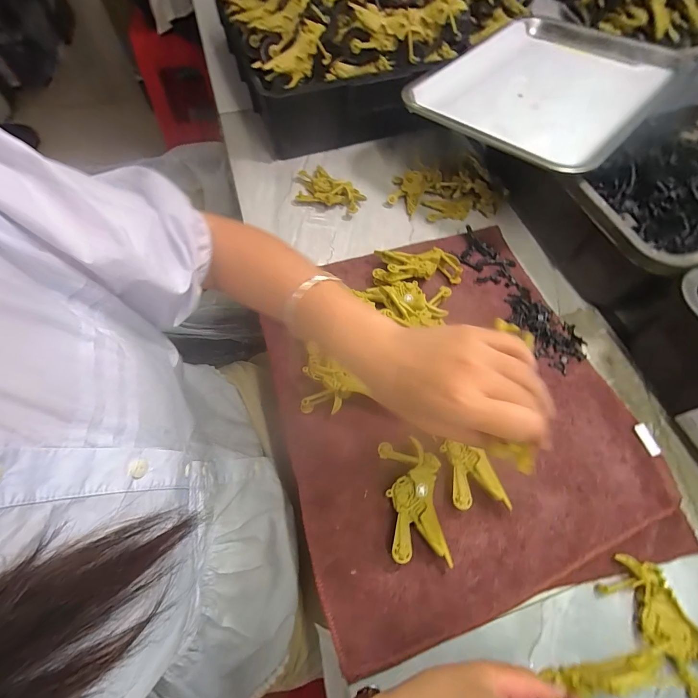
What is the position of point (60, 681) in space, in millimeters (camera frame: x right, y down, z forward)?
(-121, 140, 143)

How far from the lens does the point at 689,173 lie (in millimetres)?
448

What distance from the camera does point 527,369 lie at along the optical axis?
0.21 meters

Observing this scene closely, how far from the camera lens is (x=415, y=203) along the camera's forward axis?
1.607ft

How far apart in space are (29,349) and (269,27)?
514 millimetres

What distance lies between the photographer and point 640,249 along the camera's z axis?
13.12 inches

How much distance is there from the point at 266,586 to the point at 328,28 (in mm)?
717

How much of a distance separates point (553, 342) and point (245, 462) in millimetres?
387

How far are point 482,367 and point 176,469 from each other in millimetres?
223

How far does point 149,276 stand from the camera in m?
0.24

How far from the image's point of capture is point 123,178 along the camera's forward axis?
0.871 feet

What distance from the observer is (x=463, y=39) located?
1.588 feet

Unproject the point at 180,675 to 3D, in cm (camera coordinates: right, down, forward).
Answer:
(-15.8, 30.5, 31.7)

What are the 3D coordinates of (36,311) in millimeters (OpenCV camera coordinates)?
(-173, -21, 188)

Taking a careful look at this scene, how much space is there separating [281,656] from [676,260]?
23.08 inches

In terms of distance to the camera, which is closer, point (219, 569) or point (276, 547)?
point (219, 569)

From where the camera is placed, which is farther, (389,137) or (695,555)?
(389,137)

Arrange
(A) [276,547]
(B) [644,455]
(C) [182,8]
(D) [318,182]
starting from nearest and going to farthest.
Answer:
1. (B) [644,455]
2. (A) [276,547]
3. (D) [318,182]
4. (C) [182,8]

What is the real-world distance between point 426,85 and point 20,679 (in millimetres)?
623

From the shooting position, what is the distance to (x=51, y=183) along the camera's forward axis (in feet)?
0.65

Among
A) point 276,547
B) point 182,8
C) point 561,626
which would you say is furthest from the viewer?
point 182,8

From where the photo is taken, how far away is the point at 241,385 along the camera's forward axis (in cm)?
54.0

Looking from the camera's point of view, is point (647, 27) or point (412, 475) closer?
point (412, 475)
